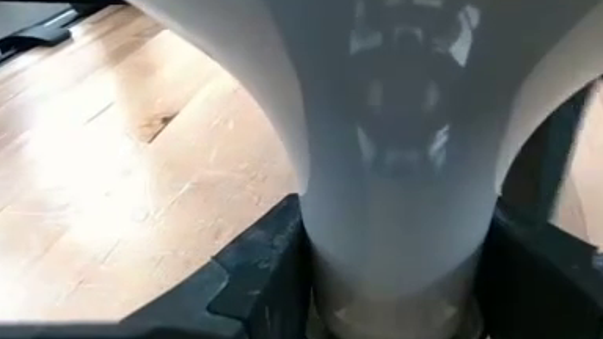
nearest to cam (the lightbulb at (391, 168)|the spot at pixel (495, 217)): The lightbulb at (391, 168).
line length the lightbulb at (391, 168) to the spot at pixel (245, 146): 0.230 meters.
the spot at pixel (245, 146) depth from viewpoint: 0.294 meters.
the spot at pixel (13, 171) camera range: 0.291 meters.
distance from the spot at pixel (377, 40) to the spot at pixel (230, 278): 0.038 meters.
farthest of the spot at pixel (377, 40) and the spot at pixel (112, 13): The spot at pixel (112, 13).
viewer distance to the spot at pixel (40, 160): 0.299 meters.
